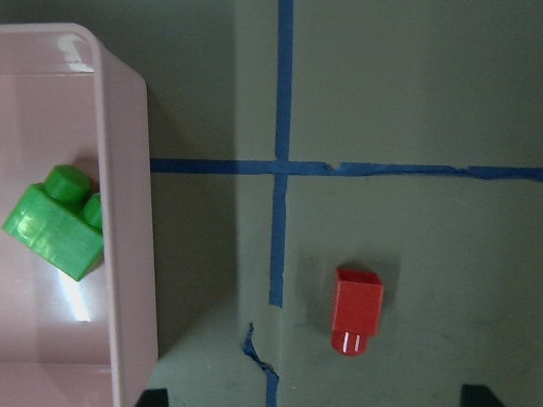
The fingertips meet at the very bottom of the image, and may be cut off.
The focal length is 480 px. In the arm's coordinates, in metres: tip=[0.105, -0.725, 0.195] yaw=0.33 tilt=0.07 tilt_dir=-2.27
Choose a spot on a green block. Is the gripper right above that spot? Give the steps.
Green block: pixel (53, 221)
Going straight down, the gripper lands at: (308, 272)
Gap right in the picture ~ -0.168 m
Gap up in the picture ~ 0.045 m
Picture right, in the arm's axes = (cos(yaw), sin(yaw)) = (cos(0.33), sin(0.33)) = (0.946, 0.324)
Picture up, in the arm's axes = (-sin(yaw), cos(yaw)) = (-0.324, 0.946)
Move = gap right * picture right + gap up * picture up = -0.168 * (0.946, 0.324) + 0.045 * (-0.324, 0.946) = (-0.174, -0.012) m
Goal = tip + move = (0.105, -0.725) + (-0.174, -0.012) = (-0.069, -0.737) m
Length of the move = sqrt((-0.174)**2 + (-0.012)**2) = 0.174 m
Lined up (within 0.02 m)? 0.174 >= 0.02, so no
